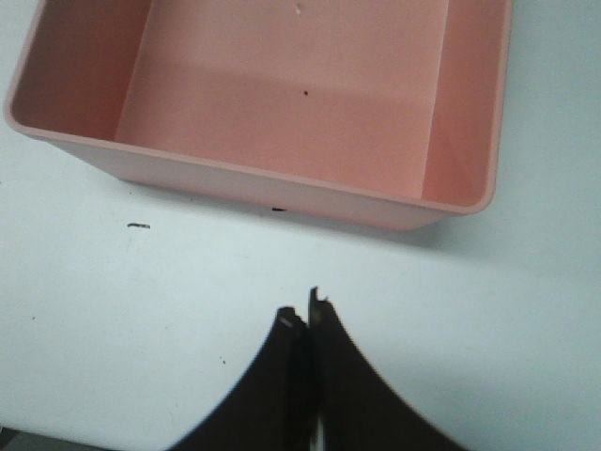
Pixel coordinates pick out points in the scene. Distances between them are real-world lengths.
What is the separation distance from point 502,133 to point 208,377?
26.6cm

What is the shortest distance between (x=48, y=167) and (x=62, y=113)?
78 mm

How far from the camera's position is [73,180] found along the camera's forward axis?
0.326 meters

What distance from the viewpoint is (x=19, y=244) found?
31.7 cm

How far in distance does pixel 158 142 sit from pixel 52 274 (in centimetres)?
11.4

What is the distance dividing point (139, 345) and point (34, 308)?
0.244ft

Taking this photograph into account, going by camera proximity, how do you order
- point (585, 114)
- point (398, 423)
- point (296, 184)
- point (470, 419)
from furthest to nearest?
point (585, 114) > point (470, 419) > point (296, 184) > point (398, 423)

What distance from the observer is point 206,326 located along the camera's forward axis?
307 millimetres

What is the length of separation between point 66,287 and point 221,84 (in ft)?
0.581

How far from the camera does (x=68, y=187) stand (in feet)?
1.067

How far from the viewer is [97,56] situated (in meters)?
0.290

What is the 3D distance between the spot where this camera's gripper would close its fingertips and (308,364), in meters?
0.018

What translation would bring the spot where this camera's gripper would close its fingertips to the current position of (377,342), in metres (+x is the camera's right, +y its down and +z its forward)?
(0.050, 0.053, 0.190)

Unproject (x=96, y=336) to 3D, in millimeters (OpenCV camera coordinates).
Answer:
(-132, 80, 305)

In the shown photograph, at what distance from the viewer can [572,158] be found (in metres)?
0.336

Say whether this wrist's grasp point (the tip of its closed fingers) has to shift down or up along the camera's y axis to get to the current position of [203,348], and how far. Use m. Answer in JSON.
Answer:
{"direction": "down", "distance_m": 0.056}

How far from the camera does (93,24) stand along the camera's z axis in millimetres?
280

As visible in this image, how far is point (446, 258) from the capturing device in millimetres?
319

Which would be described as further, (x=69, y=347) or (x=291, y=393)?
(x=69, y=347)

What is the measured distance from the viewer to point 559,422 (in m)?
0.298

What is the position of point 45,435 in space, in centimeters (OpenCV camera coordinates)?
(-15.9, 13.9, 29.3)

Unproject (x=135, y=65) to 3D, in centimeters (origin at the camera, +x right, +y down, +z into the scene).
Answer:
(-11.8, -10.9, 34.0)

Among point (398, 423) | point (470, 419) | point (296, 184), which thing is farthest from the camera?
point (470, 419)

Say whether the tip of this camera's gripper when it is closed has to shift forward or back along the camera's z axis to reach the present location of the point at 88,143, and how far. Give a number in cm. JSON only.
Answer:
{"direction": "forward", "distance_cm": 10.9}

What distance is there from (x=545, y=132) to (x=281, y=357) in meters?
0.324

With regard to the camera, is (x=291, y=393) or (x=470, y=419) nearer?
(x=291, y=393)
